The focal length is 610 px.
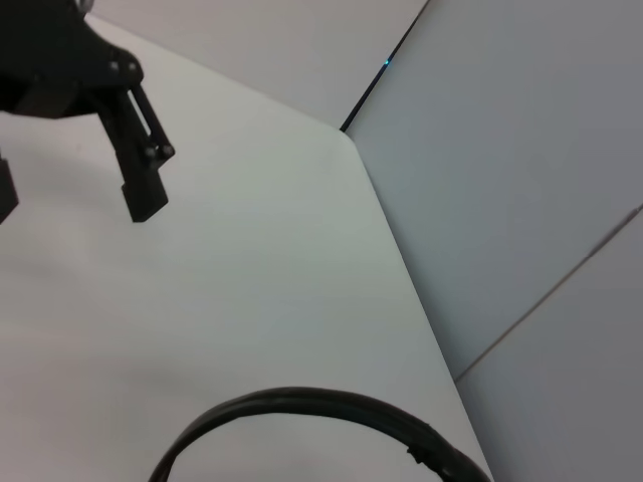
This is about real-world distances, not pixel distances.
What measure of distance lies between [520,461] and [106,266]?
0.338 meters

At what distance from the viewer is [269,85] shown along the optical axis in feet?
2.458

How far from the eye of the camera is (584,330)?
0.454 meters

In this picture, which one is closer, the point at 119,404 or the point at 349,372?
the point at 119,404

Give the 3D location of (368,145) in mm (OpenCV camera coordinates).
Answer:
(51, -123, 772)

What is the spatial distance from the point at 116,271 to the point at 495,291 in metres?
0.316

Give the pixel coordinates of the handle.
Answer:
[312, 407]

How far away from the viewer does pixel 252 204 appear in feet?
1.830

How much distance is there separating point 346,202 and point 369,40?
21.0 cm

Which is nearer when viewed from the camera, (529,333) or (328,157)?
(529,333)

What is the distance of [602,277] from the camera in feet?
1.484

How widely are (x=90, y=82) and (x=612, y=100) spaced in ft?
1.356

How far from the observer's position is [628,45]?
483mm

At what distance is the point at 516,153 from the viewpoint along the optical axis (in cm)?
55.5

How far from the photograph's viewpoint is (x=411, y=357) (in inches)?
20.51

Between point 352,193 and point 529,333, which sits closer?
point 529,333

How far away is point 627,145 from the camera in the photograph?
1.517 feet

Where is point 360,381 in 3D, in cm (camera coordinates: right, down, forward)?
(2.4, 10.6, 46.2)
